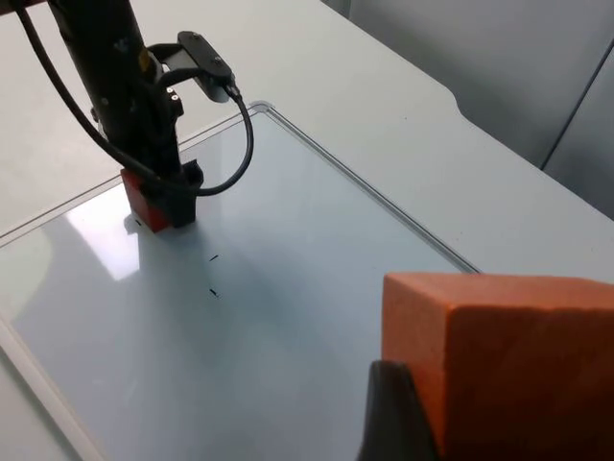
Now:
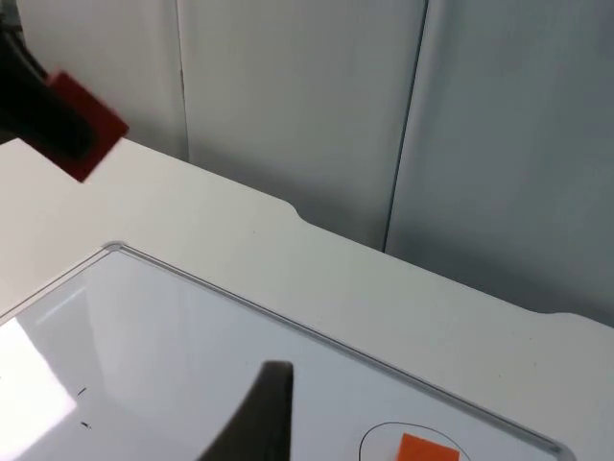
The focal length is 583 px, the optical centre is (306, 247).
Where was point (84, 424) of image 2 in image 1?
[213, 292]
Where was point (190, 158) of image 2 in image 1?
[350, 14]
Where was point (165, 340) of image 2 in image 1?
[297, 223]
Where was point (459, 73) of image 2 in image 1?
out of view
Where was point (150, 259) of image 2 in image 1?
[294, 130]
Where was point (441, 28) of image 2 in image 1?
out of view
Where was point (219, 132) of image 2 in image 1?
out of view
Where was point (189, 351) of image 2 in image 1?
[319, 241]
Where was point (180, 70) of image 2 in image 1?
out of view
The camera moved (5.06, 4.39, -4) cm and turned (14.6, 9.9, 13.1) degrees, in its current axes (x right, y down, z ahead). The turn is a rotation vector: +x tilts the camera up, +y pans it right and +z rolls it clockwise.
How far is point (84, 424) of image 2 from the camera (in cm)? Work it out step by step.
Same point in image 1: (213, 292)
Lens distortion: small
Without the rotation = (213, 292) rotated by (-14.6, -9.9, -13.1) degrees = (129, 488)
Shift in y = 488 − 424 = 64 px
Pixels from centre = 488 − 247 = 241 px
Depth = (focal length × move down − pixels from centre × move ahead) / shift = (583 × 4.39 − 241 × (-4)) / 64 = (2559.37 − (-964)) / 64 = 3523.37 / 64 = 55.1 cm
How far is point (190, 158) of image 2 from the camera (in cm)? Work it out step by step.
Same point in image 1: (350, 14)
Lens distortion: small
Without the rotation = (350, 14) rotated by (-14.6, -9.9, -13.1) degrees = (215, 179)
Shift in x = 215 − 190 = 25 px
Pixels from centre = 215 − 306 = -91 px
Depth = (focal length × move right − pixels from centre × move ahead) / shift = (583 × 5.06 − (-91) × (-4)) / 25 = (2949.98 − 364) / 25 = 2585.98 / 25 = 103.4 cm
